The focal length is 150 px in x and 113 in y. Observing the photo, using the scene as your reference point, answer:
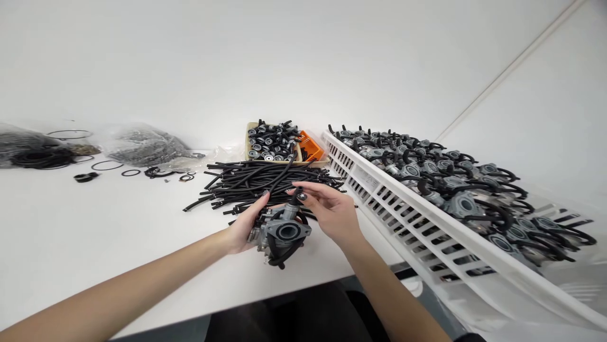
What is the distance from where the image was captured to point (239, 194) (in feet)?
1.038

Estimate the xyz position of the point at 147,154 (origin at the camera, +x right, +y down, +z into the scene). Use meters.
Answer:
(-0.377, -0.049, 0.357)

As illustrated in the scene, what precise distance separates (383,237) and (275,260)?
0.236 meters

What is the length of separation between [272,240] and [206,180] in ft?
0.964

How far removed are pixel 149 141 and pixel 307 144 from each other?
437 mm

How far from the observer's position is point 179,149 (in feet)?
1.378

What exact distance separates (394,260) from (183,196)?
1.460ft

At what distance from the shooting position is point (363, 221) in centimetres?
34.2

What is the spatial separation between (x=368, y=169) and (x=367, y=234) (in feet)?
0.606

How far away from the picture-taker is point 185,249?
187 mm

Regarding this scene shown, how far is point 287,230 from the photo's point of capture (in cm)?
19.3

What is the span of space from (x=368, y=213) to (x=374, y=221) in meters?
0.024

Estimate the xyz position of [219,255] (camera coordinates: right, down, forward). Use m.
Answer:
(-0.116, 0.157, 0.205)

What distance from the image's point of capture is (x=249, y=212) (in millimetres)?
207

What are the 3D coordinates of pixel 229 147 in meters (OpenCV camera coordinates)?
(-0.252, -0.101, 0.505)

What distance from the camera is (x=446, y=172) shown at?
337 millimetres

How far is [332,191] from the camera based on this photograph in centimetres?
19.9

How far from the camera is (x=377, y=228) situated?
0.317m
